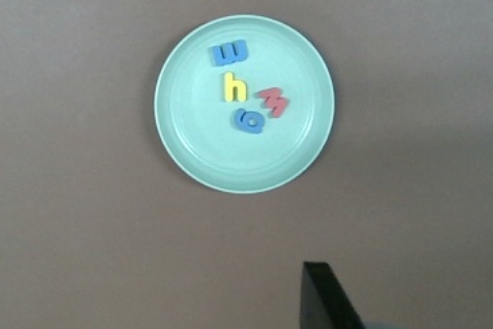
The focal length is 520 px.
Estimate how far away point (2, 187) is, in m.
0.622
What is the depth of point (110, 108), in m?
0.610
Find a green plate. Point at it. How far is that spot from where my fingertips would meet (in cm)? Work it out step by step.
Where the fingertips would meet: pixel (148, 287), depth ≈ 16.4 cm
Green plate: pixel (247, 145), depth ≈ 60.3 cm
Forward = object depth - fingertip depth = 60.3 - 16.4 = 43.9 cm
Right of the fingertips ≈ 8.7 cm
Down from the fingertips ≈ 0.2 cm
Straight-line distance = √(forward² + right² + down²) = √(43.9² + 8.7² + 0.2²) = 44.8 cm
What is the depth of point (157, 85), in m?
0.576
